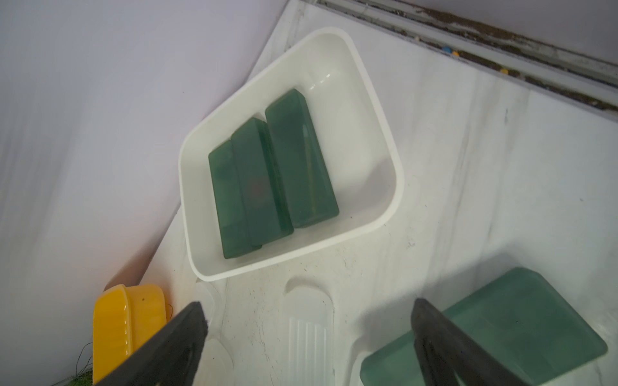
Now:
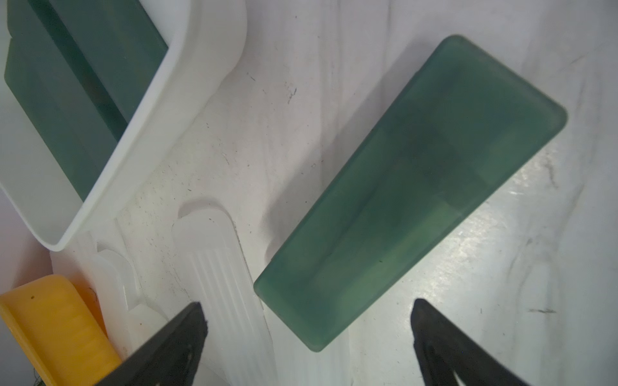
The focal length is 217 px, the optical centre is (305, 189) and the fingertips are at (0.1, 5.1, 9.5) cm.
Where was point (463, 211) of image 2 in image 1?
[535, 381]
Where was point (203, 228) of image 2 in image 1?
[314, 305]
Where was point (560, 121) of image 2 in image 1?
[603, 349]
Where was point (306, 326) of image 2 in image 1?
out of view
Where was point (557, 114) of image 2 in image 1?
[601, 344]
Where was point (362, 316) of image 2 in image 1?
out of view
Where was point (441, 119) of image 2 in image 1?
[522, 314]
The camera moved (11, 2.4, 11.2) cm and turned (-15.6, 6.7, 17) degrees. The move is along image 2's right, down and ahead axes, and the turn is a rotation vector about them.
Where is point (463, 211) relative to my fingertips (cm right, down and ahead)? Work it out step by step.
Match in image 1: (535, 381)
Lens distortion: small
Corrected for the turn = (535, 381) rotated by (15.6, -6.7, -17) degrees = (490, 230)
Disparity in x = 490 - 463 = 27 px
Pixels from centre = 490 - 305 = 185 px
Depth = (focal length * move right - pixels from centre * move ahead) / disparity = (217 * 11 - 185 * 11.2) / 27 = (2387 - 2072) / 27 = 315 / 27 = 11.7 cm
Right of the camera = (x - centre x) * depth / focal length = (463 - 305) * 11.7 / 217 = 8.5 cm
Down from the camera = (y - centre y) * depth / focal length = (211 - 189) * 11.7 / 217 = 1.2 cm
From the fingertips = (right, down, depth) - fingertips = (8.5, 1.2, 11.7) - (0.1, 5.1, 9.5) = (8.4, -3.9, 2.2) cm
Would closing now pinch that exact spot? no
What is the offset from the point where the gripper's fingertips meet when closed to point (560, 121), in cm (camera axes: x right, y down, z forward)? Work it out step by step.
Match in image 1: (603, 349)
Lens distortion: small, but non-square pixels can throw off triangulation
Depth by eye ≈ 9.9 cm
Right of the camera ≈ 11.7 cm
Down from the camera ≈ -2.9 cm
From the fingertips = (right, down, depth) - fingertips = (11.7, -2.9, 9.9) - (0.1, 5.1, 9.5) = (11.6, -8.0, 0.4) cm
Would closing now pinch that exact spot? no
